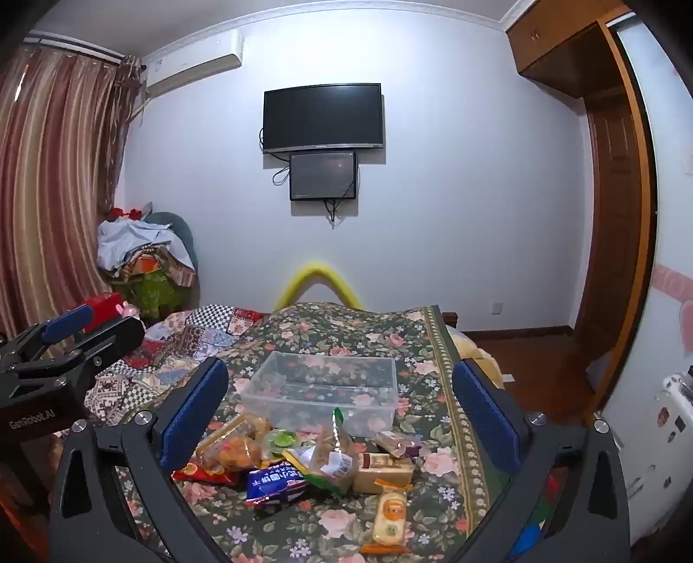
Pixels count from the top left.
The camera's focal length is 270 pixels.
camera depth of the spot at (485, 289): 5.4 feet
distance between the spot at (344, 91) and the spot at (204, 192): 3.7 feet
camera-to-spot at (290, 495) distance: 0.8 feet
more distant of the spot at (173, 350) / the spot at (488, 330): The spot at (488, 330)
